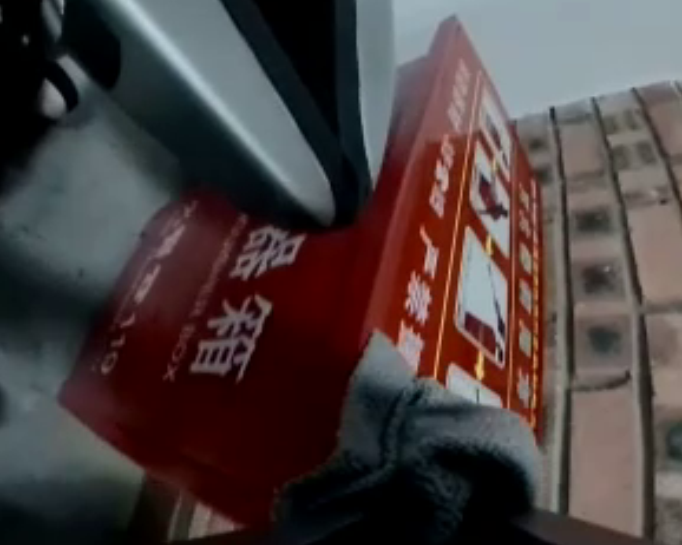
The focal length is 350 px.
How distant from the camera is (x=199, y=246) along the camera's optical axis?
31.6cm

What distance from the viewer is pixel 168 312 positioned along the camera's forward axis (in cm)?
27.8

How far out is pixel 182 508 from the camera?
44.3 centimetres

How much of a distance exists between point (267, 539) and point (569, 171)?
43.6 cm

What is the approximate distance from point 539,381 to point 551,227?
183 mm

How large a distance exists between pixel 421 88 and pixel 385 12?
11.2 cm

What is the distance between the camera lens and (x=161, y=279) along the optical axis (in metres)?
0.348

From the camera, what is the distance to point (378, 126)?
0.092 m

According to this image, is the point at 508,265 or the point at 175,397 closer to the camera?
the point at 175,397

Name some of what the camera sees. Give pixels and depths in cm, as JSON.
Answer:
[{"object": "box", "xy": [253, 319], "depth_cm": 17.8}, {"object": "bunched grey cloth", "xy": [418, 437], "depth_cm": 9.4}]

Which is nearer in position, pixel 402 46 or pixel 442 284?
pixel 442 284

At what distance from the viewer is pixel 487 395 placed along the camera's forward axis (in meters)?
0.161

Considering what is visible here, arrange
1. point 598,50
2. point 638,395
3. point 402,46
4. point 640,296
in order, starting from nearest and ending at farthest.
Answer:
point 638,395, point 640,296, point 598,50, point 402,46

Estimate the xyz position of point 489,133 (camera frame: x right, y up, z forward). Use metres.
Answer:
(0.108, 0.110, 0.251)

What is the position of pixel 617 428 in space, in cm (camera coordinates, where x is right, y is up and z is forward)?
(19.0, -10.8, 18.6)

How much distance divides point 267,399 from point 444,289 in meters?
0.088

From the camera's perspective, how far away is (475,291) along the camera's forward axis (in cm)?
17.6

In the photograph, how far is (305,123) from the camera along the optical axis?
77 millimetres
